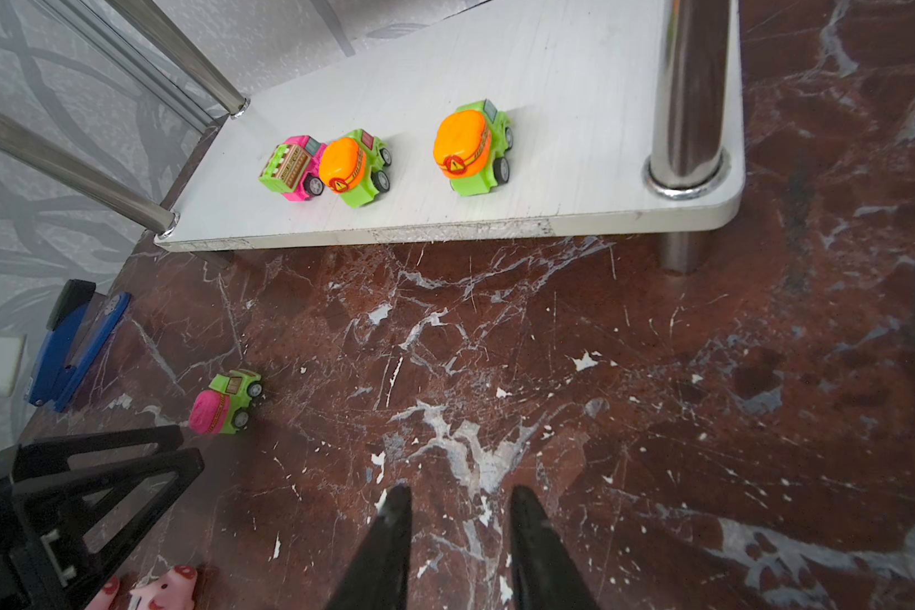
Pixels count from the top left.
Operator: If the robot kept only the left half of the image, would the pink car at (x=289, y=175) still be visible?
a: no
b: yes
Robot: b
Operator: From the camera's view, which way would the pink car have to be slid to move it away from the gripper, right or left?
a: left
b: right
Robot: a
